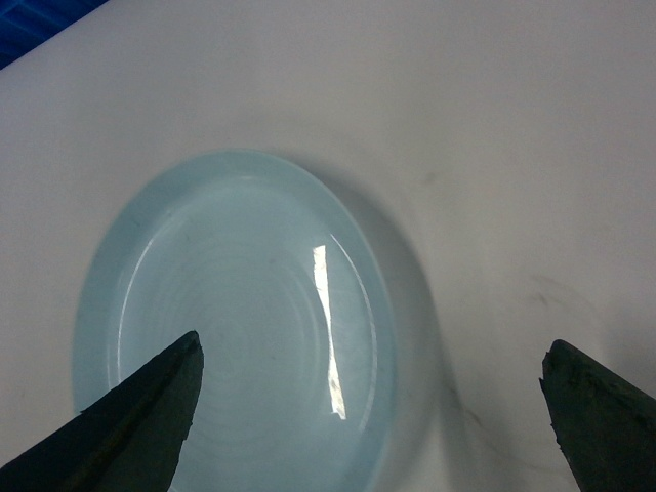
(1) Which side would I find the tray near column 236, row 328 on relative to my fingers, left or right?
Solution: Left.
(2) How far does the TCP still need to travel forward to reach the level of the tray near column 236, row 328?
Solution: 2.8 inches.
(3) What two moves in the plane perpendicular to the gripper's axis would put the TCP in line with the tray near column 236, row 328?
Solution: Left 2.2 inches / down 2.2 inches.
